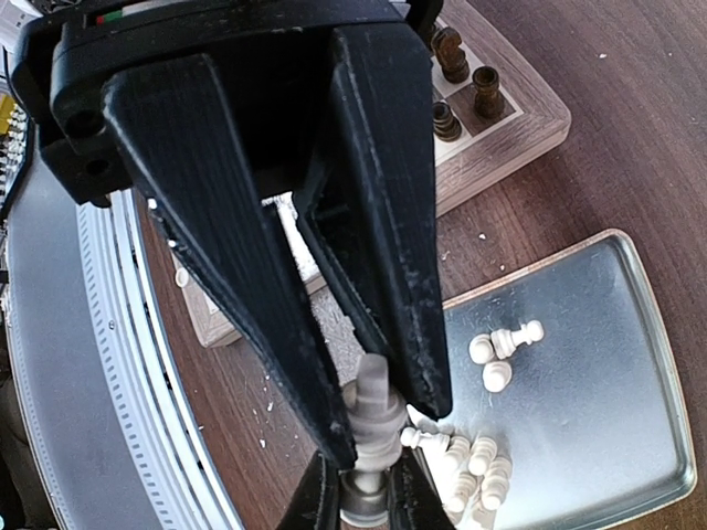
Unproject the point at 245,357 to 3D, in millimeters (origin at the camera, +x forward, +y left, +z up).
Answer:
(269, 85, -72)

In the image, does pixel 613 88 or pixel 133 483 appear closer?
pixel 613 88

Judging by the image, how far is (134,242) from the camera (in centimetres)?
33.9

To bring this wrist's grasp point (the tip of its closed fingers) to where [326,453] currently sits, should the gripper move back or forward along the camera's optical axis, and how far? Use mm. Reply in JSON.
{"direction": "back", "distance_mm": 30}

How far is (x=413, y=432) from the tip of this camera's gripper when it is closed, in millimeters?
122

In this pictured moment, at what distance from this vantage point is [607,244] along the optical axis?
0.587 ft

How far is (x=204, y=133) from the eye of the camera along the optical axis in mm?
50

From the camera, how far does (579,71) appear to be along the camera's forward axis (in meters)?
0.19

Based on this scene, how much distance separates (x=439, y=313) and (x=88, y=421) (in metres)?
0.50

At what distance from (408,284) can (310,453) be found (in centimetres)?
22.5

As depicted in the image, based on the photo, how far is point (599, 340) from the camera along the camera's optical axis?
0.584ft

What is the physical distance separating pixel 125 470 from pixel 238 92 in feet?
1.47

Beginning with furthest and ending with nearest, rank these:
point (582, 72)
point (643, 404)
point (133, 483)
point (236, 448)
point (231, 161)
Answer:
point (133, 483) → point (236, 448) → point (582, 72) → point (643, 404) → point (231, 161)

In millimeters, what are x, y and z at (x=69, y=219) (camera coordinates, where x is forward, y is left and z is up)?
(411, 402, 60)

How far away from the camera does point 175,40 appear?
1.88 inches

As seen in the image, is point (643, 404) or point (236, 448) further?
point (236, 448)

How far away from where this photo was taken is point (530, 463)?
185 mm

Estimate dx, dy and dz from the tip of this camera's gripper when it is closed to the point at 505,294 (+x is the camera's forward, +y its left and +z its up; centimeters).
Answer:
(10.9, -8.1, 3.6)

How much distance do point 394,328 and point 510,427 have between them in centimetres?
17.1

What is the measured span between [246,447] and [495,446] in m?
0.19

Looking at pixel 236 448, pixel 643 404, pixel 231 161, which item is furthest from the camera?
pixel 236 448

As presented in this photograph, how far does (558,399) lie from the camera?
184 millimetres

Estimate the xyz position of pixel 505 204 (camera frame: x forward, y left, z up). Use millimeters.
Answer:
(206, -85, 34)

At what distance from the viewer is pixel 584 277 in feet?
0.60

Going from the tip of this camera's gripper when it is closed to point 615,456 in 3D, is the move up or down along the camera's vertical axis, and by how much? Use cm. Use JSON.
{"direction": "down", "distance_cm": 6.0}

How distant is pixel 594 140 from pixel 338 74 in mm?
196

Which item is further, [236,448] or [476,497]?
[236,448]
